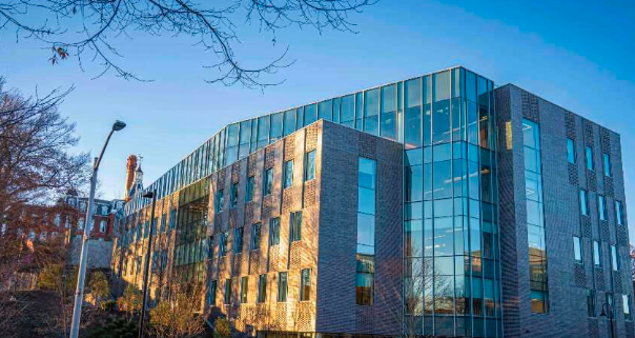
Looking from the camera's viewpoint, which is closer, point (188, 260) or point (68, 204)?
point (68, 204)

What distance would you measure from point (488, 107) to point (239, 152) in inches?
741

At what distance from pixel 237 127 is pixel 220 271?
11.5m

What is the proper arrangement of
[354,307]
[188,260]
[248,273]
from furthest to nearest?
[188,260] → [248,273] → [354,307]

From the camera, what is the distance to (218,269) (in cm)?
4078

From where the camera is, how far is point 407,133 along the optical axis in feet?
115

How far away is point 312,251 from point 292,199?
12.1 ft

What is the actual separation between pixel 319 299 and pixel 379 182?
7344 mm

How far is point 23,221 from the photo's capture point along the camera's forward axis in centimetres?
2626

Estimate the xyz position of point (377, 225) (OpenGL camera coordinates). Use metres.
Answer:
(3.23, -3.03, -32.98)

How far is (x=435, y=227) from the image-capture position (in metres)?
32.6

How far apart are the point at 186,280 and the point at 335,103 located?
57.2 feet

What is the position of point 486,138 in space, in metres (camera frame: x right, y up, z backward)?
(9.35, 1.69, -34.14)

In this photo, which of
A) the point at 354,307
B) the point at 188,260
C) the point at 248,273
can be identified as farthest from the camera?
the point at 188,260

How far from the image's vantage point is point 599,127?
4081 cm

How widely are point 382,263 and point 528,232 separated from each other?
815 centimetres

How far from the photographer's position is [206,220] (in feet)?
145

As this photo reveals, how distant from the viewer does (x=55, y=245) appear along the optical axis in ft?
110

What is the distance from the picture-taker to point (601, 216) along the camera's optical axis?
38861 millimetres

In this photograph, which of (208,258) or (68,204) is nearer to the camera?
(68,204)

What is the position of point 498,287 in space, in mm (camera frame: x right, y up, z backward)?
(9485, -6212, -32258)

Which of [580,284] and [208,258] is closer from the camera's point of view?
[580,284]

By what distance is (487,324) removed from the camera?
3125 centimetres
